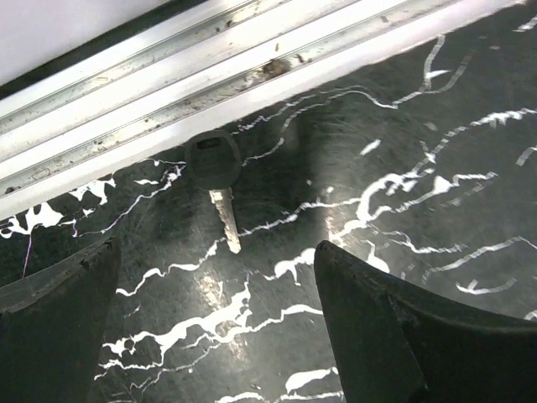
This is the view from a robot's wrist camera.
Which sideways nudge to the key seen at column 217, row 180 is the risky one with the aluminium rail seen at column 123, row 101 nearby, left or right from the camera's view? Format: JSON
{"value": "left"}

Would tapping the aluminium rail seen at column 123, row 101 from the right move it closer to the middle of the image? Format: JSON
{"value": "no"}

